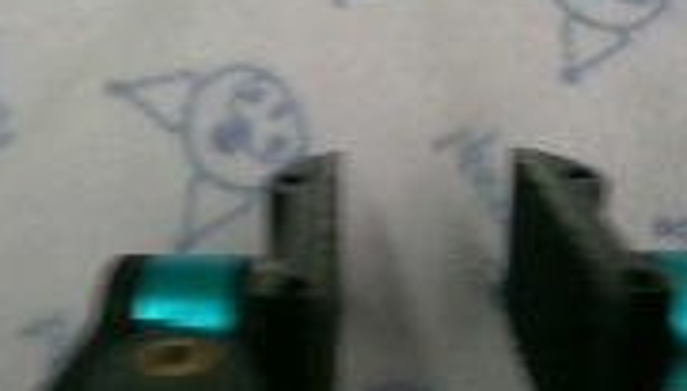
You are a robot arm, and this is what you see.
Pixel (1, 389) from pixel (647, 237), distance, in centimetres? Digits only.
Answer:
8.4
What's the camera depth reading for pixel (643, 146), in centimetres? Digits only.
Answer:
11.8
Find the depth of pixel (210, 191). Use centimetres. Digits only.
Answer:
11.9
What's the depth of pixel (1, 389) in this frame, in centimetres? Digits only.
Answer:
9.9
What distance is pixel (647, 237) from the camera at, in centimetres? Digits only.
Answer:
11.0
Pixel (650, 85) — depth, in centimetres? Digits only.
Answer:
12.3
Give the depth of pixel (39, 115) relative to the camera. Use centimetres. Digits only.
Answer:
12.6
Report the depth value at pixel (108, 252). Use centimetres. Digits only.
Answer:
11.6
